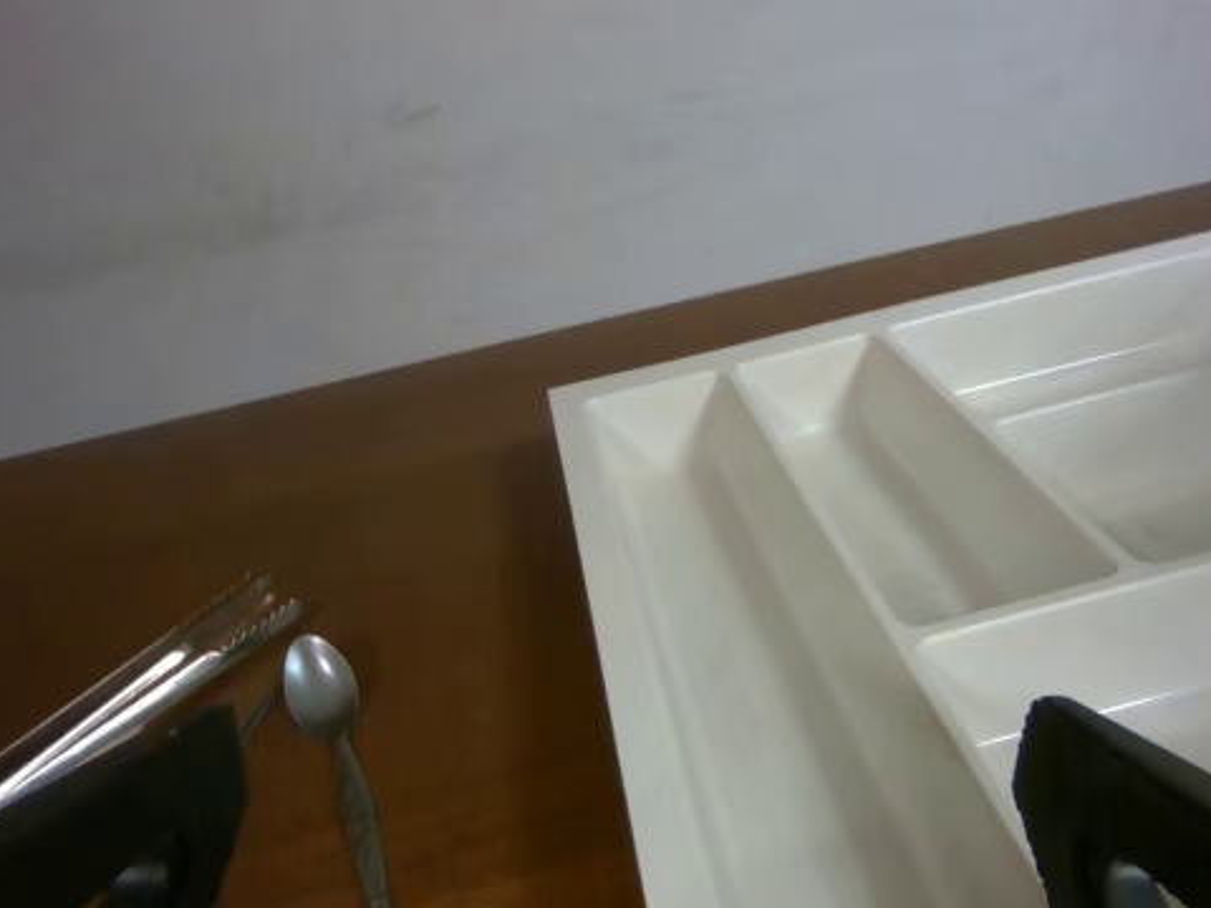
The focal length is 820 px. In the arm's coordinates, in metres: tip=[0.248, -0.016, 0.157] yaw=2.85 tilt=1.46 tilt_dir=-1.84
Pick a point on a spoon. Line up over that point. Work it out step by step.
Spoon: at (321, 689)
Where the gripper would land: below the picture
Gap right in the picture ~ -0.151 m
Gap up in the picture ~ 0.159 m
Picture right, in the arm's axes = (cos(yaw), sin(yaw)) = (cos(2.85), sin(2.85)) = (-0.958, 0.287)
Picture up, in the arm's axes = (-sin(yaw), cos(yaw)) = (-0.287, -0.958)
Move = gap right * picture right + gap up * picture up = -0.151 * (-0.958, 0.287) + 0.159 * (-0.287, -0.958) = (0.099, -0.196) m
Target = tip + move = (0.248, -0.016) + (0.099, -0.196) = (0.347, -0.212) m
Length of the move = sqrt(0.099**2 + (-0.196)**2) = 0.220 m
Lined up before the move (within 0.02 m)? 0.220 >= 0.02, so no
